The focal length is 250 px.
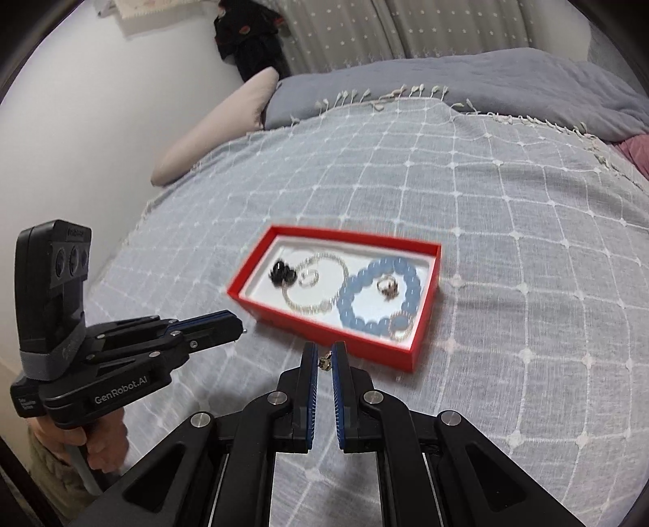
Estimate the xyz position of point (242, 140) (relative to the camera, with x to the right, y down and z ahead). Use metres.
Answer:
(-0.273, -0.477, 0.690)

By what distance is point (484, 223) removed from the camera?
0.243m

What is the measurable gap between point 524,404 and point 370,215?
0.885ft

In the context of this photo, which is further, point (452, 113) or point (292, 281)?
point (452, 113)

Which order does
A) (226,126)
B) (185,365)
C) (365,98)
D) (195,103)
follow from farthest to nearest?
(195,103) → (226,126) → (365,98) → (185,365)

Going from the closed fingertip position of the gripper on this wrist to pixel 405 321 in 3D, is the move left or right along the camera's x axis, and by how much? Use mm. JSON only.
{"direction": "right", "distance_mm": 56}

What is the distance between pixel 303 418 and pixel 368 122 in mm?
621

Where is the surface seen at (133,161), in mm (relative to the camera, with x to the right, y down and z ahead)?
(-1173, -758, 1049)

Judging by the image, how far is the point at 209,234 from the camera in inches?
17.10

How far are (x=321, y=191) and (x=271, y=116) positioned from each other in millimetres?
578

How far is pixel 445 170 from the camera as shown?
31.4 centimetres

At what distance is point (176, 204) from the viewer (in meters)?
0.631

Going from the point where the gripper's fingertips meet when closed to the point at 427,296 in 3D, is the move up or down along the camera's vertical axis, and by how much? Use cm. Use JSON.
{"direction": "up", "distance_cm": 2.9}

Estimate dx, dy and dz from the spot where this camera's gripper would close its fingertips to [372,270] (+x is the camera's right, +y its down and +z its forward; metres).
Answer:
(0.039, -0.050, 0.081)

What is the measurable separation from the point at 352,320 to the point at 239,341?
0.472ft

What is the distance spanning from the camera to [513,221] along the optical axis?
22.7 centimetres

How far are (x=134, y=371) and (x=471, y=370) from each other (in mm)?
225

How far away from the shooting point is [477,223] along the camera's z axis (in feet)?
0.806

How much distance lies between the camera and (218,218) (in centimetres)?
45.6

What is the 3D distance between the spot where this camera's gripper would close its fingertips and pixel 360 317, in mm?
67

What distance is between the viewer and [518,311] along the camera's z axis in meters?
0.177

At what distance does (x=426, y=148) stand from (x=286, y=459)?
0.485 meters

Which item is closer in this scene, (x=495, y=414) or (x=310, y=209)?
(x=495, y=414)

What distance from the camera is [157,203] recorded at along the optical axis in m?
0.713

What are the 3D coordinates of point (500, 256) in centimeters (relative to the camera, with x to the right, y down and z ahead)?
(18.0, -3.1, 21.3)

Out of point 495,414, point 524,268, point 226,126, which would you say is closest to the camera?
point 495,414
